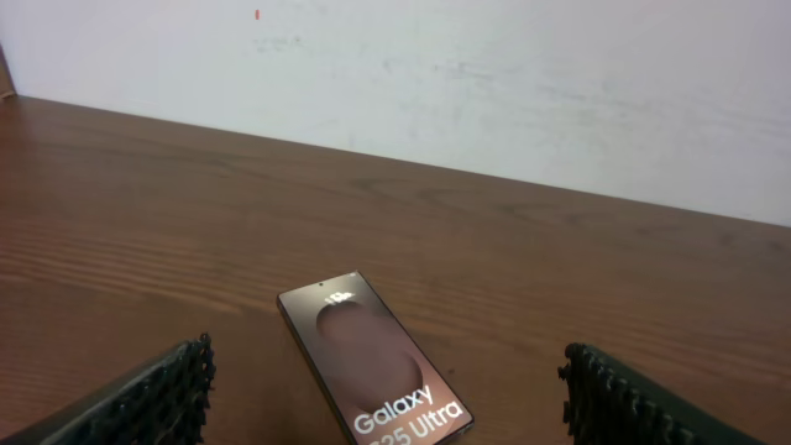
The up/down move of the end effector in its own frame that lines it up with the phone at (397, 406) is 14.7 centimeters down.
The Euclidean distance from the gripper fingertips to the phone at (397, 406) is 18.4 centimeters.
